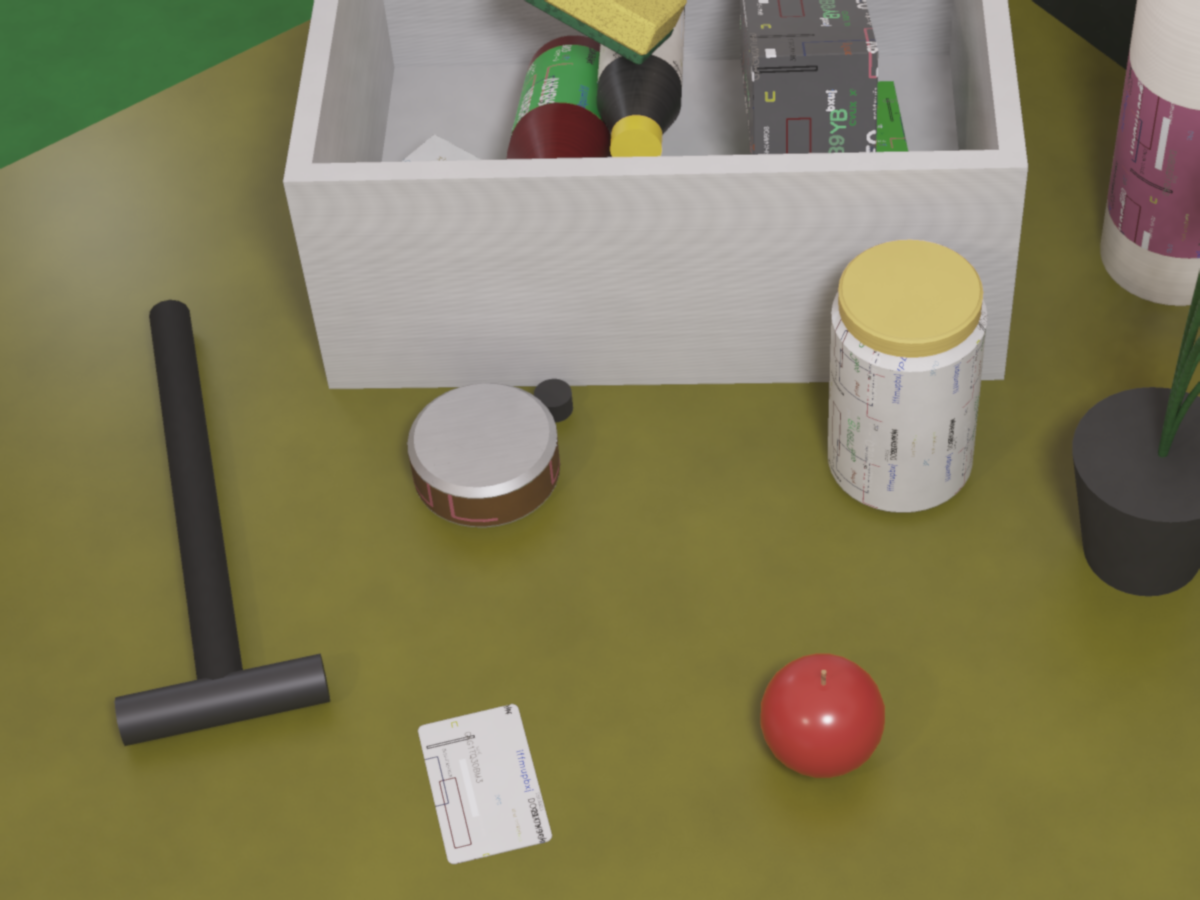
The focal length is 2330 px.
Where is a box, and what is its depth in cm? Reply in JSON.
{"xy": [809, 76], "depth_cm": 131.6}
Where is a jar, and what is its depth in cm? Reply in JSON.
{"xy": [905, 375], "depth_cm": 121.5}
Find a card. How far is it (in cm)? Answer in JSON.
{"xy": [484, 784], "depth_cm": 121.0}
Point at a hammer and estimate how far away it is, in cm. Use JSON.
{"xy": [205, 574], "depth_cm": 127.8}
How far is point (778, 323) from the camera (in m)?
1.338
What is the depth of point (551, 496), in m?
1.332
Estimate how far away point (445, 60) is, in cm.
156.9
